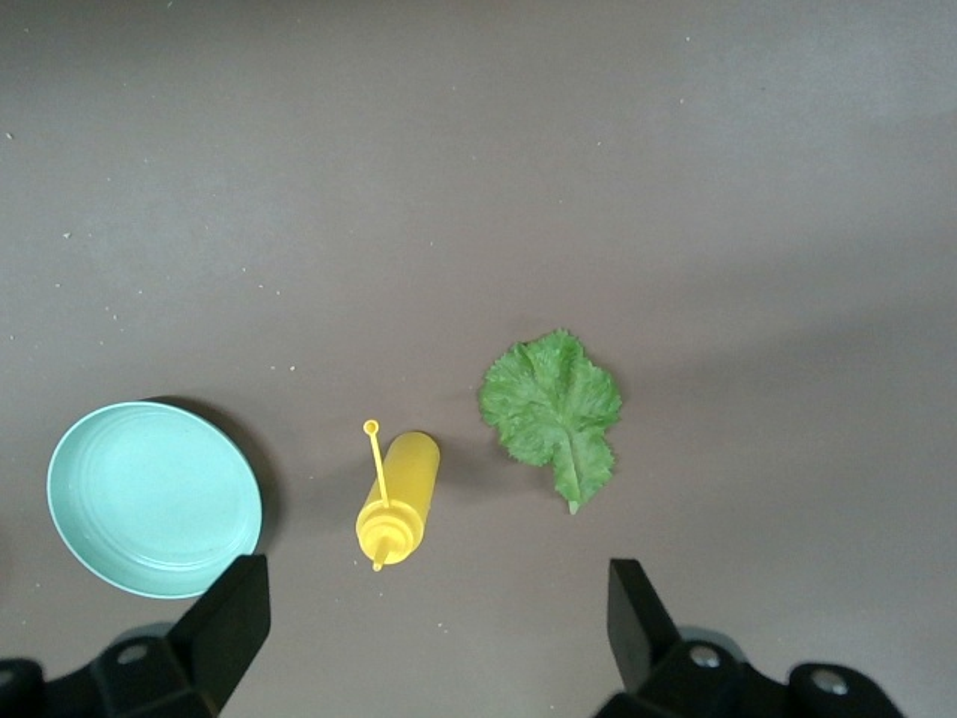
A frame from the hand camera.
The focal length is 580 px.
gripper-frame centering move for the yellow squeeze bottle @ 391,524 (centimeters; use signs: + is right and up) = (-4.9, -7.6)
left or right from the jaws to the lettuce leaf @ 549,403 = right
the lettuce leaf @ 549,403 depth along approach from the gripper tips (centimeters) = 34.9
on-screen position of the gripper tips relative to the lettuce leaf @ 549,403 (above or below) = below
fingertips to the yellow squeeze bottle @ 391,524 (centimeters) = 23.8
